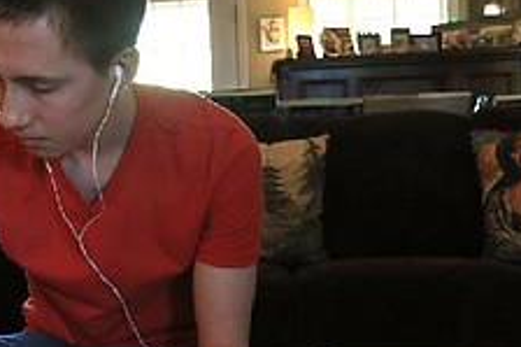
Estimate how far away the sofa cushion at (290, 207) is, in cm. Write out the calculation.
Endpoints: (292, 139), (295, 265)
Physical size: about 35.0 cm
Size in the image = sqrt((295 - 292)^2 + (265 - 139)^2) = 126 px
Focal length: about 890 px
Depth = focal length * physical size / size in the image = 890 * 35.0 / 126 = 247.2 cm
